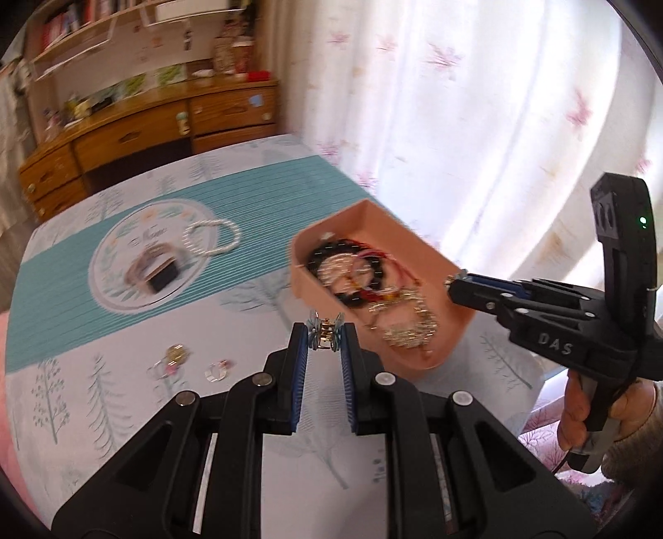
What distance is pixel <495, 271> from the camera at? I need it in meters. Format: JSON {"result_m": 0.325}
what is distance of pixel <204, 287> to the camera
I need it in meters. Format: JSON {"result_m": 0.250}
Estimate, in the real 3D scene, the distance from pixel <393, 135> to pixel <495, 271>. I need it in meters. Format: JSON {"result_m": 0.290}
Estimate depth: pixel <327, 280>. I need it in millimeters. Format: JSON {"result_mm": 261}
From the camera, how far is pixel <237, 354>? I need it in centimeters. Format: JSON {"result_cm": 20.7}
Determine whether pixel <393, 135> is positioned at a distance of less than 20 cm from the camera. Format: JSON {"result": false}
